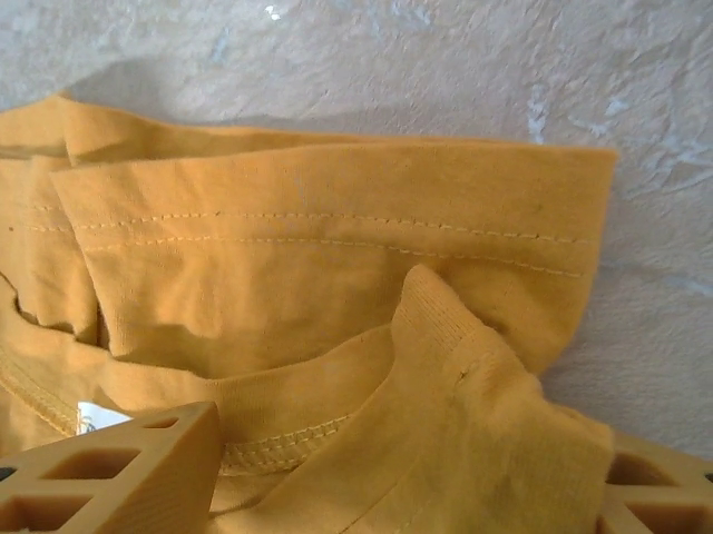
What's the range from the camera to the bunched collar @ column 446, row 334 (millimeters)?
81
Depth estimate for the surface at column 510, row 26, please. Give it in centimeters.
8.7
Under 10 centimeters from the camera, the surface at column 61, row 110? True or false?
False.
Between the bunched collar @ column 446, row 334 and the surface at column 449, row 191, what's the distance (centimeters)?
2.9
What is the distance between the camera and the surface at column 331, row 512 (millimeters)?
95
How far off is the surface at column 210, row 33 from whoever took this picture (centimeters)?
12.1
